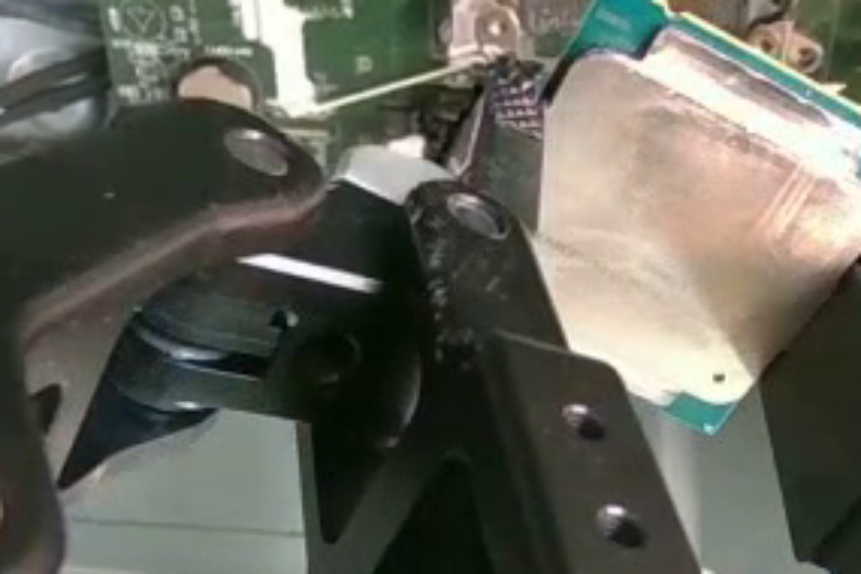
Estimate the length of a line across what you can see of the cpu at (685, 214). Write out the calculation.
Physical span ≈ 4.1 cm
Edges: (542, 132), (825, 294)
Apparent span = √((825 − 542)² + (294 − 132)²) = 326 px
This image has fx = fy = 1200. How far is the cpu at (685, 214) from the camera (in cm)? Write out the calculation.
Depth = focal length × physical span / apparent span = 1200 × 4.1 / 326 = 15.1 cm
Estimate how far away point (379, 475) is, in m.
0.102
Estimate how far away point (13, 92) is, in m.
0.342
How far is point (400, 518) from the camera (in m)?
0.095
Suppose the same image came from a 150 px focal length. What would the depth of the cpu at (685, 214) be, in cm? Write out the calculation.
Depth = focal length × physical span / apparent span = 150 × 4.1 / 326 = 1.9 cm
